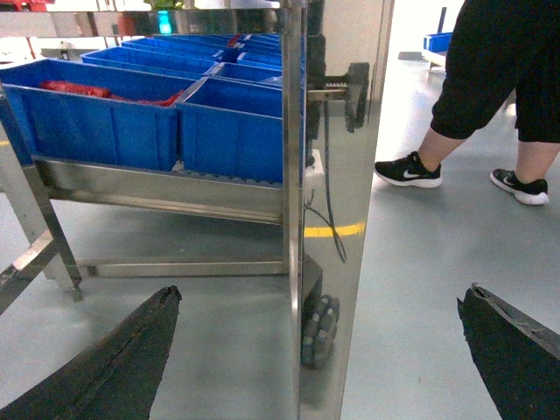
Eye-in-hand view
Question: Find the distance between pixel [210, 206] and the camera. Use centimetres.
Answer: 89.4

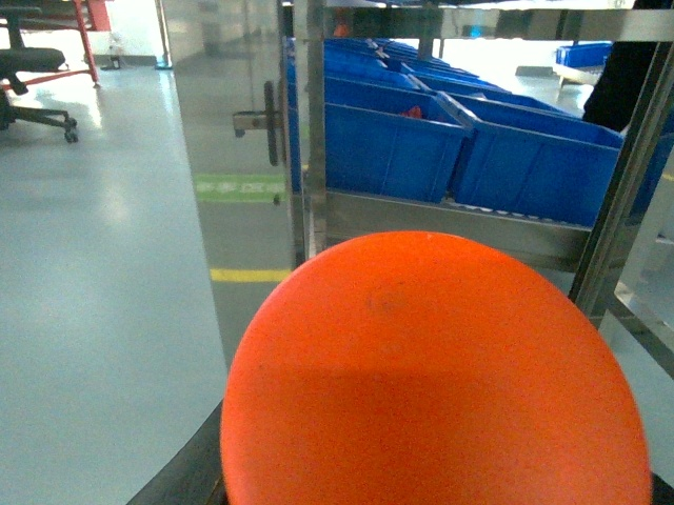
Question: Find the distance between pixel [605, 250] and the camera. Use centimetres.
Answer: 80.0

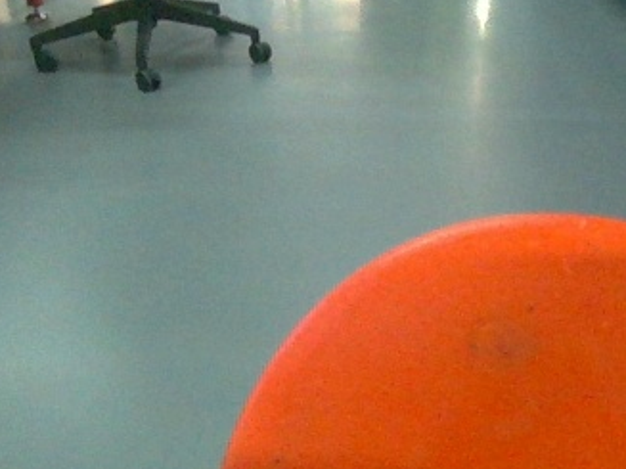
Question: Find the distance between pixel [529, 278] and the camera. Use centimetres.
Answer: 7.3

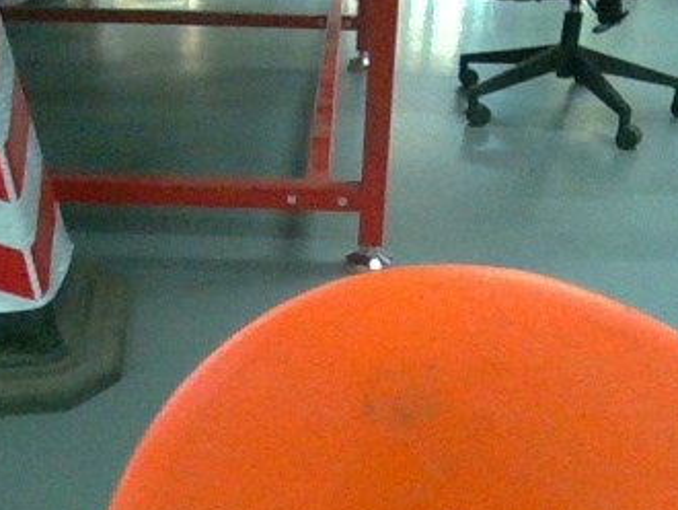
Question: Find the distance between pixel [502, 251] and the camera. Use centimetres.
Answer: 149.1

